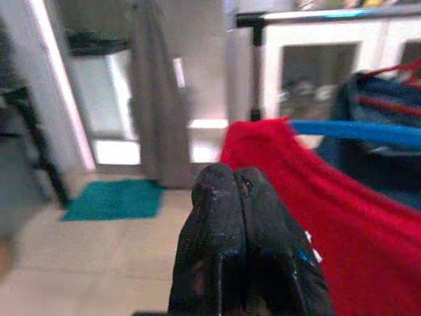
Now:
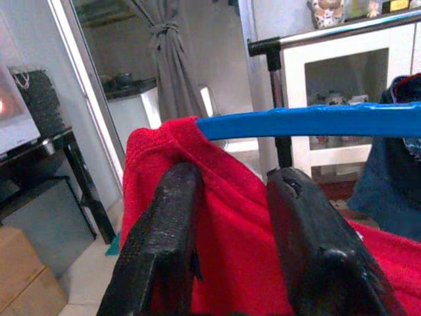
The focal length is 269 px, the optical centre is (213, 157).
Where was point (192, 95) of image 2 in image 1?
[165, 62]
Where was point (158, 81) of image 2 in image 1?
[130, 44]
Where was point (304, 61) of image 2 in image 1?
[284, 43]
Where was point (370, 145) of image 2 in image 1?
hidden
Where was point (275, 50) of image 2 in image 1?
[259, 26]
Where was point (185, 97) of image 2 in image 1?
[158, 64]
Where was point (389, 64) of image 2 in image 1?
[355, 58]
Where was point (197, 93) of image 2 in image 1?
[170, 63]
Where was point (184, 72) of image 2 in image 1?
[159, 37]
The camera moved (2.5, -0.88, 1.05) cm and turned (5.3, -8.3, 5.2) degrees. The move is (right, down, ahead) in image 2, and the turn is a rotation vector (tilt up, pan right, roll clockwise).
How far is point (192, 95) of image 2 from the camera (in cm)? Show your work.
Same point in image 1: (165, 62)
Lens distortion: small
With the camera's turn undone = (165, 62) rotated by (-5.3, 8.3, -5.2) degrees = (198, 93)
Parallax in x = 198 − 192 = 6 px, too small to triangulate
Depth by eye ≈ 116.9 cm
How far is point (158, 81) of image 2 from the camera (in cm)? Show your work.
Same point in image 1: (130, 44)
Lens distortion: small
With the camera's turn undone = (130, 44) rotated by (-5.3, 8.3, -5.2) degrees = (165, 81)
Parallax in x = 165 − 158 = 7 px, too small to triangulate
Depth by eye ≈ 118.9 cm
